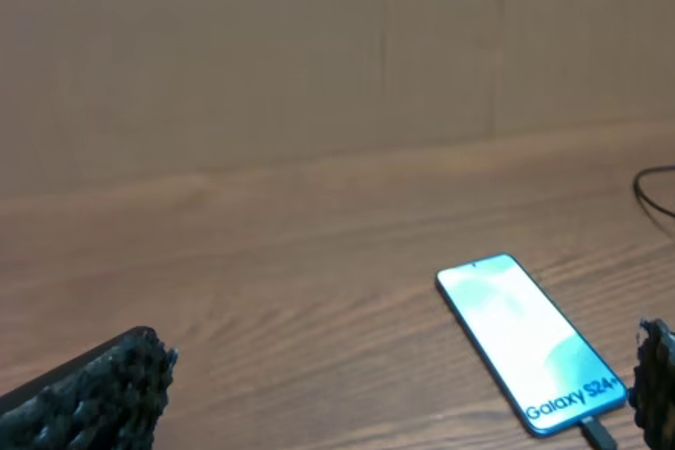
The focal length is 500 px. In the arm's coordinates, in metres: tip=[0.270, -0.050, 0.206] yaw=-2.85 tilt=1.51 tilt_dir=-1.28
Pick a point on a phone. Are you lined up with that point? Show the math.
Phone: at (560, 383)
Going straight down, the gripper lands: below the picture
Gap right in the picture: about 0.108 m
Gap up in the picture: about 0.155 m
Picture right, in the arm's axes = (cos(yaw), sin(yaw)) = (cos(-2.85), sin(-2.85)) = (-0.958, -0.287)
Picture up, in the arm's axes = (-sin(yaw), cos(yaw)) = (0.287, -0.958)
Move = gap right * picture right + gap up * picture up = 0.108 * (-0.958, -0.287) + 0.155 * (0.287, -0.958) = (-0.059, -0.179) m
Goal = tip + move = (0.270, -0.050) + (-0.059, -0.179) = (0.211, -0.229) m
Length of the move = sqrt((-0.059)^2 + (-0.179)^2) = 0.188 m
Lined up (within 0.02 m)? 0.188 >= 0.02, so no
